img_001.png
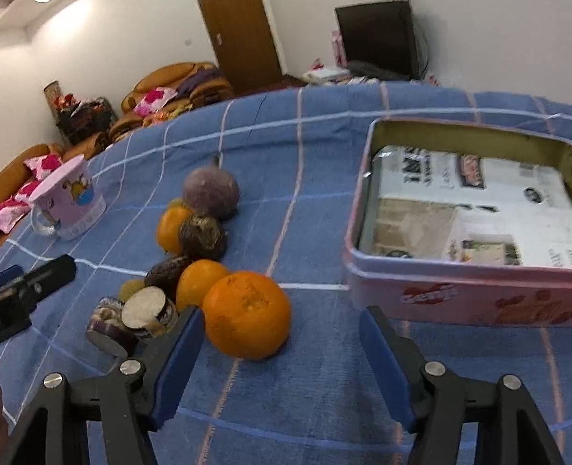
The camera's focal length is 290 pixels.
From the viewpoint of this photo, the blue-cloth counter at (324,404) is 118 mm away.
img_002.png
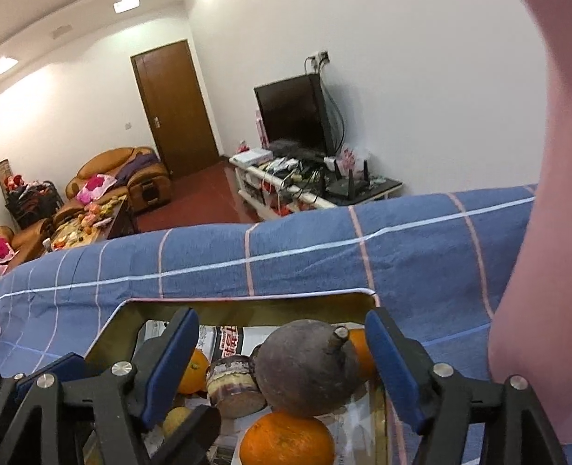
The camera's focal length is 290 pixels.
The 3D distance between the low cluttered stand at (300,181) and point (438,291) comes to 1289 mm.
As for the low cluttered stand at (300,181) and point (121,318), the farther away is the low cluttered stand at (300,181).
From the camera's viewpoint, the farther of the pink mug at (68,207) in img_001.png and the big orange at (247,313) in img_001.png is the pink mug.
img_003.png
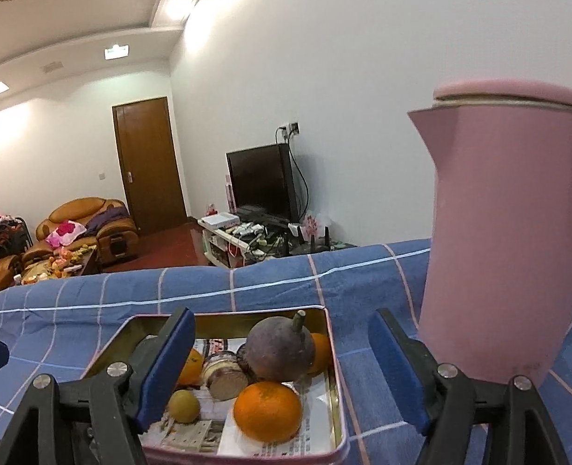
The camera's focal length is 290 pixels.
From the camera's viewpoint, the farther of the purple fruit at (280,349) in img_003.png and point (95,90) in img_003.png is point (95,90) in img_003.png.
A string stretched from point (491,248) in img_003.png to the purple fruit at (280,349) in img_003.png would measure 145 mm.
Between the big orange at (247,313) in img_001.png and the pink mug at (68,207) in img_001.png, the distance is 310 mm.
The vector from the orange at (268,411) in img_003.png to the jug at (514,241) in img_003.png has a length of 176 mm.
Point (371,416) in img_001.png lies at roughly 108 mm from the camera.
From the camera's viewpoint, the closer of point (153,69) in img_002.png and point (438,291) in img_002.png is point (438,291) in img_002.png.
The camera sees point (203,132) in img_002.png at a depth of 4126 mm.
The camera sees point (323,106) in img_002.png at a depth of 1334 mm.
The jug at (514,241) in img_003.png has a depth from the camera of 115 mm.
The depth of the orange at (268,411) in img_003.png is 156 mm.
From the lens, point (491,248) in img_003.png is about 129 mm away.
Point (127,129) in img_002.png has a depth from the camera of 3542 mm.
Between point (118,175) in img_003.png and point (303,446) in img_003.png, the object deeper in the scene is point (118,175) in img_003.png.
